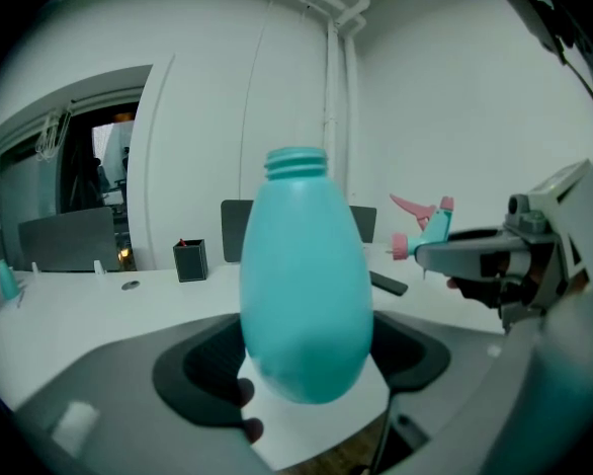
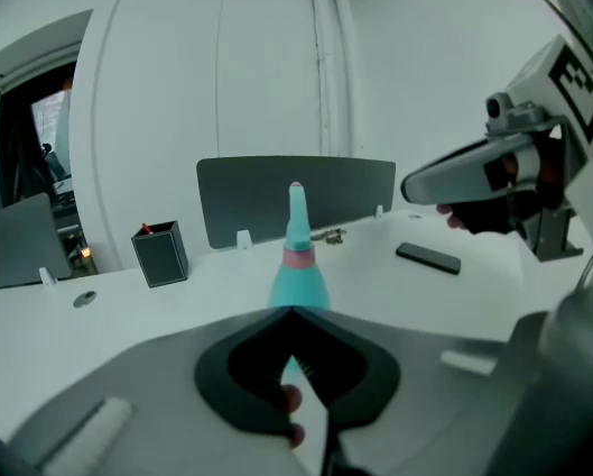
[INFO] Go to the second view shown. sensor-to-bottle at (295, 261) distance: 6 inches.
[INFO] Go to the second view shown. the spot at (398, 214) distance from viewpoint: 30 inches.
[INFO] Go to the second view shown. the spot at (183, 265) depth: 12 inches.
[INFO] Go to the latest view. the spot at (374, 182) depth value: 25 inches.
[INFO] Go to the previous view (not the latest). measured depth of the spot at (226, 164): 26 inches.
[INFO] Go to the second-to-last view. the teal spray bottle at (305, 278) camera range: 2 inches.
